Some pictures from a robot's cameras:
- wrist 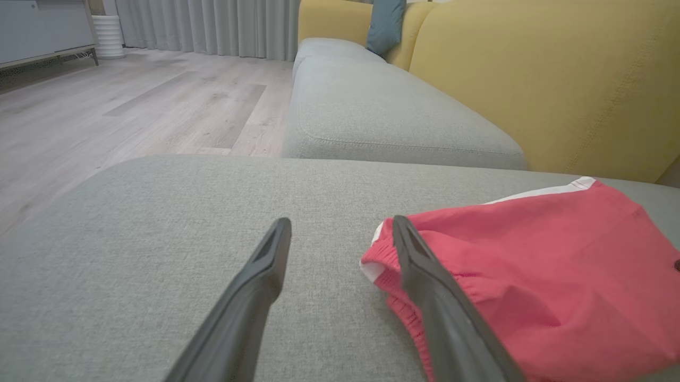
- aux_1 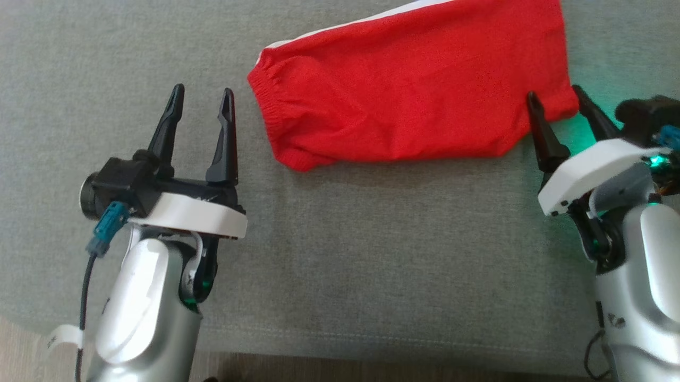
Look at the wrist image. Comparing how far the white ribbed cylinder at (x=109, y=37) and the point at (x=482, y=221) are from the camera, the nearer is the point at (x=482, y=221).
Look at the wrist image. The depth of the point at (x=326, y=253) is 202 mm.
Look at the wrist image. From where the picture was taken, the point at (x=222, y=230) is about 215 mm away.
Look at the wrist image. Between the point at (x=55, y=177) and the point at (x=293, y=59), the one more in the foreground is the point at (x=55, y=177).
